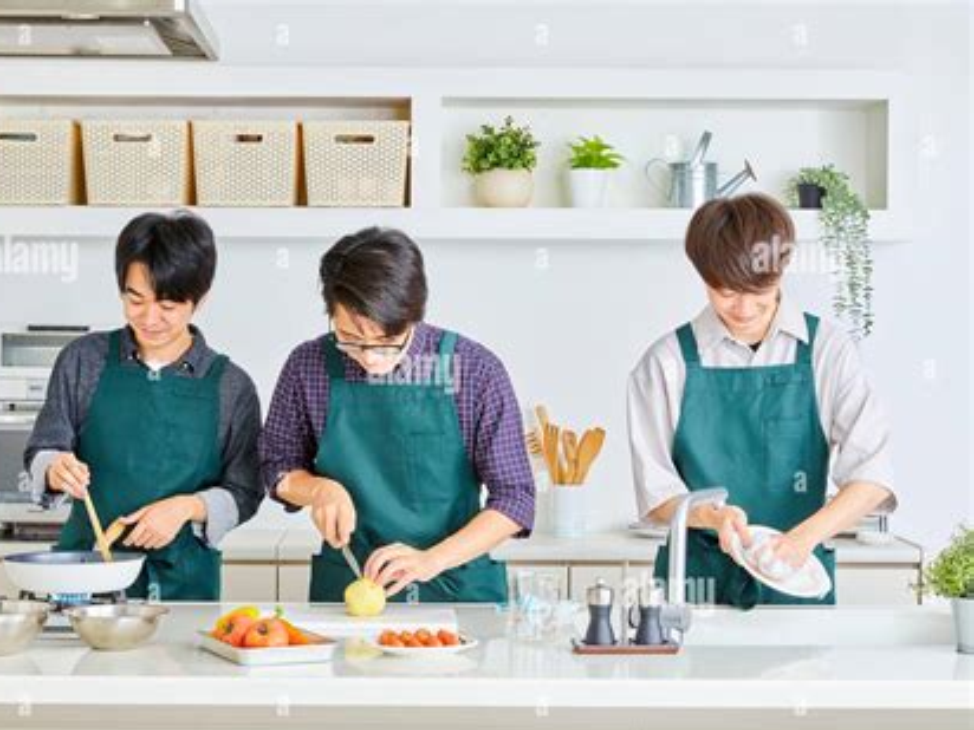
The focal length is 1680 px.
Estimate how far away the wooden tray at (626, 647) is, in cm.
284.6
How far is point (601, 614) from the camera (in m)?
2.877
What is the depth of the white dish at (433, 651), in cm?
273.2
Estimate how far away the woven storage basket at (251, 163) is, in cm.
499.6
